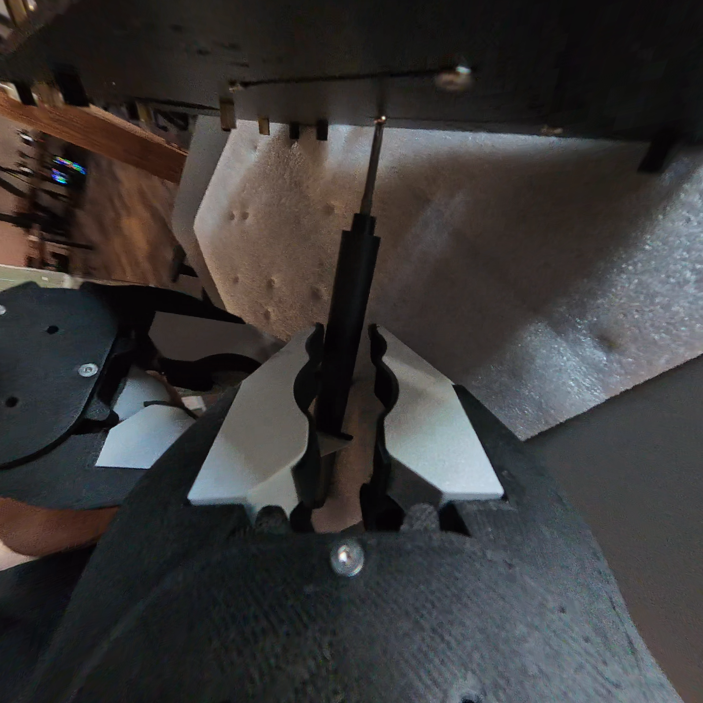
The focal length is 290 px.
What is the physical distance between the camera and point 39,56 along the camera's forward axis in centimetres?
6.6

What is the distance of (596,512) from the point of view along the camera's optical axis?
0.334 feet

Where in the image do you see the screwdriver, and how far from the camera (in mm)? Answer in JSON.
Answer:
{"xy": [350, 304], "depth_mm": 129}

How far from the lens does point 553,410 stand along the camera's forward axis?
10.7cm

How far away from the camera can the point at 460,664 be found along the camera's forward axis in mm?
39

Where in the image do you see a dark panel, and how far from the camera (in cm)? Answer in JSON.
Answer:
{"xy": [342, 38], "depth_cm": 3.9}

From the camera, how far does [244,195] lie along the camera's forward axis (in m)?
0.241

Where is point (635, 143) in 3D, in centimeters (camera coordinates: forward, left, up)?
(9.2, -8.9, 6.5)

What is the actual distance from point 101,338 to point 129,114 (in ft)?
0.374

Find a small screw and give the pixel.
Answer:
[380, 118]

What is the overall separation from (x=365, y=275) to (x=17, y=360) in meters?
0.137

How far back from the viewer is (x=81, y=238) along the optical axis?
4.777m

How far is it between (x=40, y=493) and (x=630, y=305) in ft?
0.667

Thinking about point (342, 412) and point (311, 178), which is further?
point (311, 178)

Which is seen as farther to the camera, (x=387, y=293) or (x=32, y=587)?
(x=32, y=587)

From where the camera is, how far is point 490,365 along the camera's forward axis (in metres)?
0.121

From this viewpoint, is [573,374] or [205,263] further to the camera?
[205,263]

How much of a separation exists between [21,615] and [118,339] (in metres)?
0.203

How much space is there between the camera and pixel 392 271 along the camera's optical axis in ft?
0.491

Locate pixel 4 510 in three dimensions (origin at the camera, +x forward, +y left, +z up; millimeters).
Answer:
(138, 162, -74)
